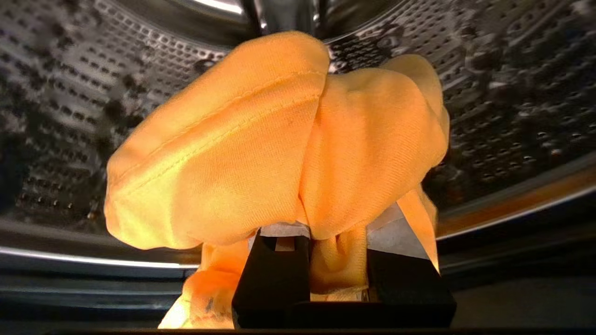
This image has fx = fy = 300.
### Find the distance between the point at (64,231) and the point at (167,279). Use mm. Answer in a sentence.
It comes to 71 millimetres.

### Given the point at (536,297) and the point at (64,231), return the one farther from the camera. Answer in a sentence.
The point at (64,231) is the farther one.

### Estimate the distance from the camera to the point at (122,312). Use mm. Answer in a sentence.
I'd say 174 millimetres.

